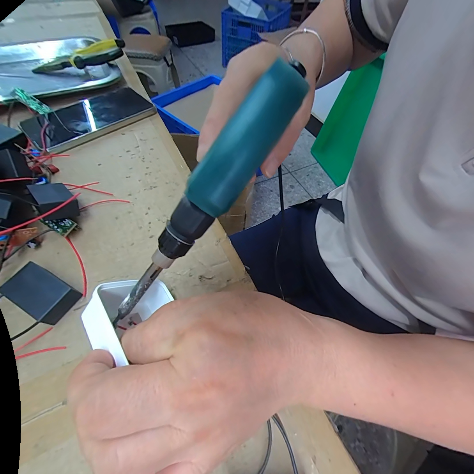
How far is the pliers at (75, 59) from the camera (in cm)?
37.4
